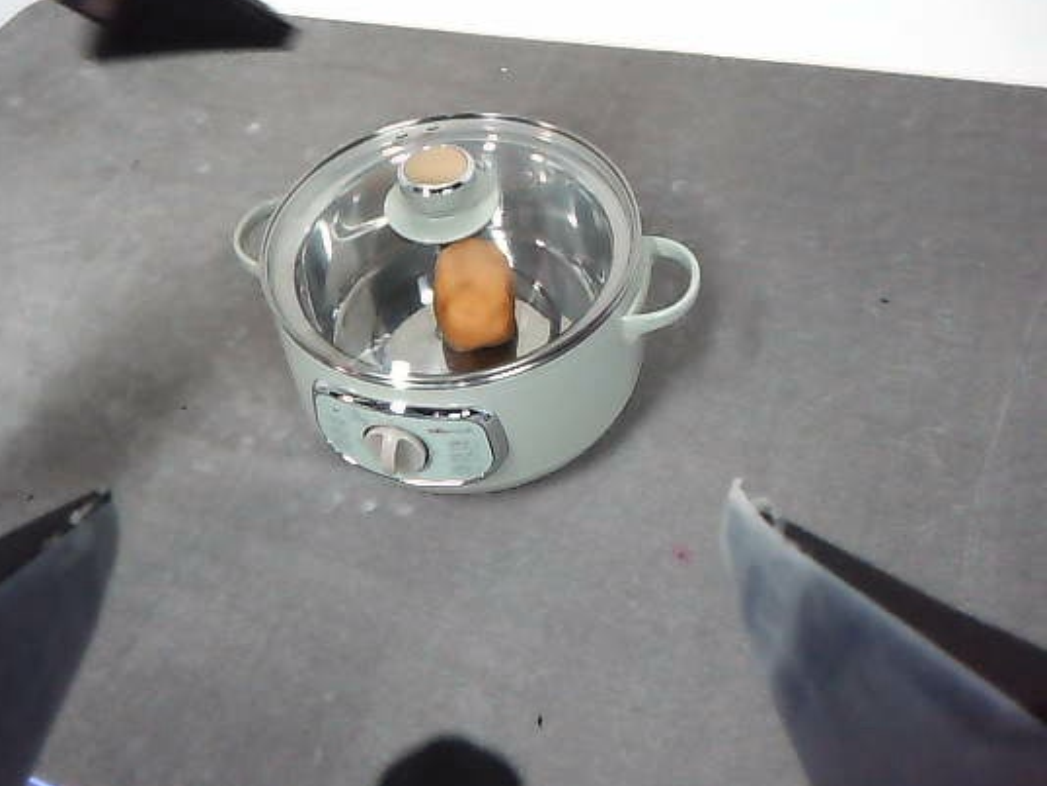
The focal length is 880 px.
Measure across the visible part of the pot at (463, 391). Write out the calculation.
True size ≈ 26.4 cm
Opposite edges: (359, 140), (584, 451)
Size in pixels = √((584 − 359)² + (451 − 140)²) = 384 px
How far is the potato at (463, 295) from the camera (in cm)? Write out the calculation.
True size ≈ 5.2 cm
Opposite edges: (433, 295), (513, 295)
Size in pixels = 513 − 433 = 80 px
Distance = focal length × true size / size in pixels = 880 × 5.2 / 80 = 57.2 cm
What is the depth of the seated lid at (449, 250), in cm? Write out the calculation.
True size ≈ 23.6 cm
Opposite edges: (263, 286), (635, 216)
Size in pixels = √((635 − 263)² + (286 − 216)²) = 379 px
Distance = focal length × true size / size in pixels = 880 × 23.6 / 379 = 54.8 cm
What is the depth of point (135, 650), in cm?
54.9
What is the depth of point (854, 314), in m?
0.633
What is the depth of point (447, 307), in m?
0.575
